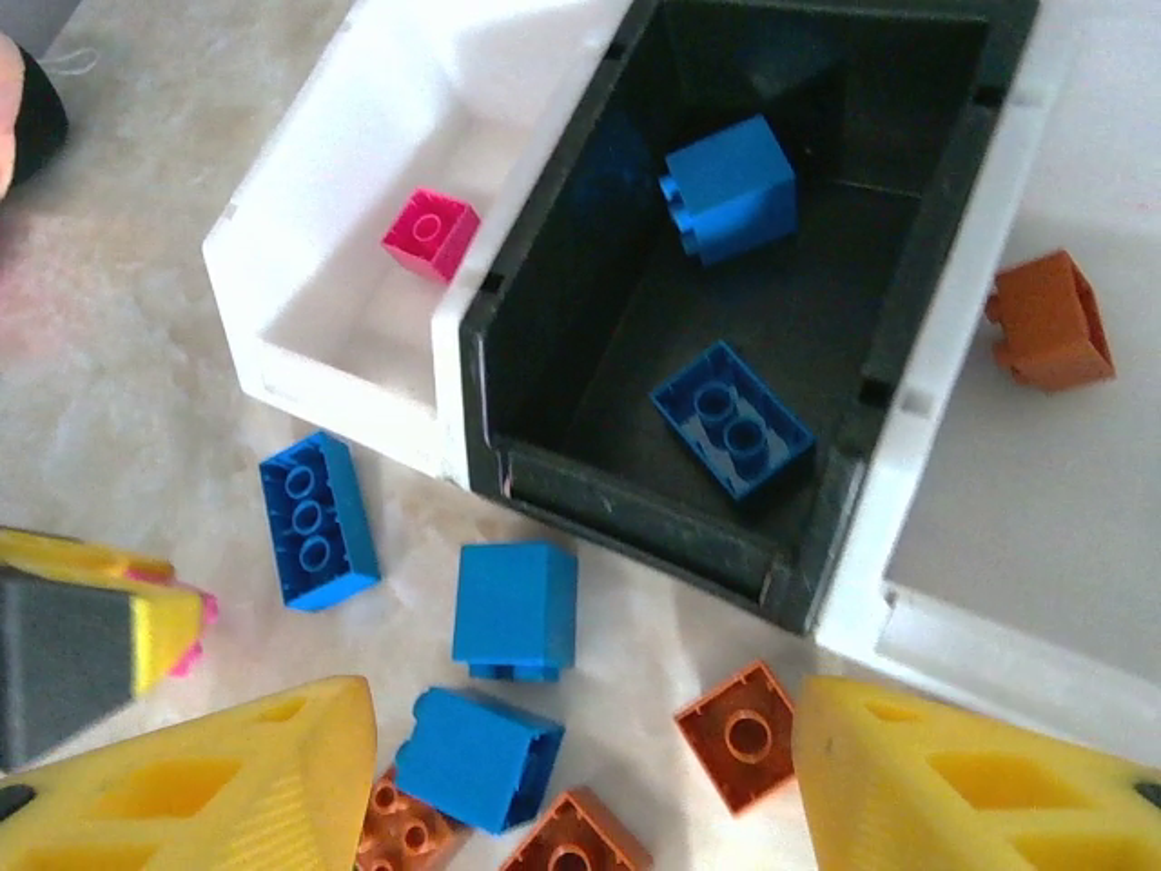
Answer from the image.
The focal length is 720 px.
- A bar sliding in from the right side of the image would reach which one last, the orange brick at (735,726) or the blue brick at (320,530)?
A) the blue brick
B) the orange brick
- A)
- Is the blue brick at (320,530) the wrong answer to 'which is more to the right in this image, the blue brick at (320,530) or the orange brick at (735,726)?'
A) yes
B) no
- A)
